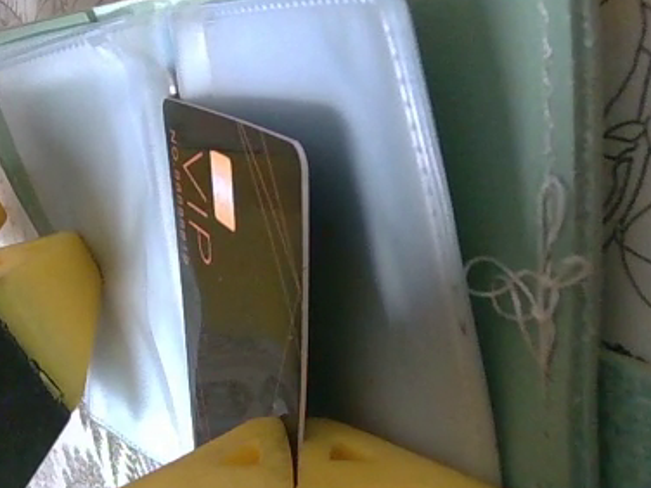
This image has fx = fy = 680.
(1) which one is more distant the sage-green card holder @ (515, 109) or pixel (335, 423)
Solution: pixel (335, 423)
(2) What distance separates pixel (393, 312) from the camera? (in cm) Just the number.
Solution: 8.3
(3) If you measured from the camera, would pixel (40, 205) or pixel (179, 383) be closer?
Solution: pixel (179, 383)
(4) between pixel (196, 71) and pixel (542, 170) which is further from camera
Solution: pixel (196, 71)
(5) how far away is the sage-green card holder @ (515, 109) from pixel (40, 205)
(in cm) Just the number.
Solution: 14.0
